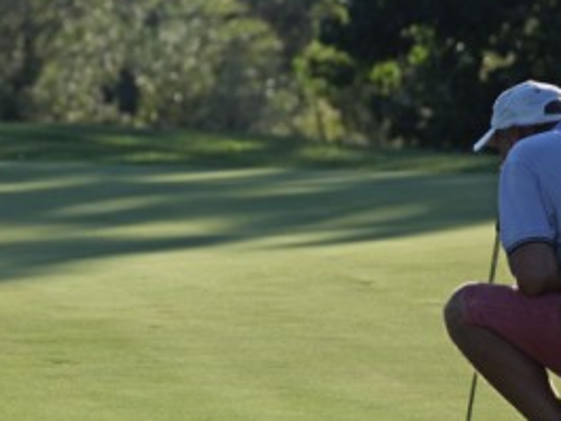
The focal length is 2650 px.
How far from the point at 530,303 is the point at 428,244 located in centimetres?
700

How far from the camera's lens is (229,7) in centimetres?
6960

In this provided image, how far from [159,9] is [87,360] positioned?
170ft

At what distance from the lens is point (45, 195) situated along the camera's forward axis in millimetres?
20526

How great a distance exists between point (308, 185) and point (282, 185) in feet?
0.81

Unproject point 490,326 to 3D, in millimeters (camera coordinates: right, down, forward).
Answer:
(769, 429, 9810)

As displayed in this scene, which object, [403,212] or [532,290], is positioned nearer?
[532,290]

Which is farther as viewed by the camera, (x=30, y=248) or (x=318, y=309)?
(x=30, y=248)

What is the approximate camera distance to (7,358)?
41.0 ft

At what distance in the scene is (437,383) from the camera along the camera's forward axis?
1208cm

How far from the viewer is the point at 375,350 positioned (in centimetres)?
1279

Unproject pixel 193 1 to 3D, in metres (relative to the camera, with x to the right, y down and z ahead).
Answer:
(-2.16, -5.21, 66.03)

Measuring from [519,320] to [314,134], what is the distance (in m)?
54.4

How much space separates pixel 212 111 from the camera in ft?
203

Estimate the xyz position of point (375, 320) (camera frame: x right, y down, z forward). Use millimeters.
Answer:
(488, 566, 13657)

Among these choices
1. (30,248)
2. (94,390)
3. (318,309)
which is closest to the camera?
(94,390)

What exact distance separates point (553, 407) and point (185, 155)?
20.3 m

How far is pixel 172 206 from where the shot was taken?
20.0 meters

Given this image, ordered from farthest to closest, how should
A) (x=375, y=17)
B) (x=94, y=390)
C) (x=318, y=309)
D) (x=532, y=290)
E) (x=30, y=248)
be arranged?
(x=375, y=17)
(x=30, y=248)
(x=318, y=309)
(x=94, y=390)
(x=532, y=290)

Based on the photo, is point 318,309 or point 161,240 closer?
point 318,309

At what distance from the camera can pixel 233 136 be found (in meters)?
33.2

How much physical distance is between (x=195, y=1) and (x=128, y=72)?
7.67 m

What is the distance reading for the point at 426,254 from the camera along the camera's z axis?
16.1 m
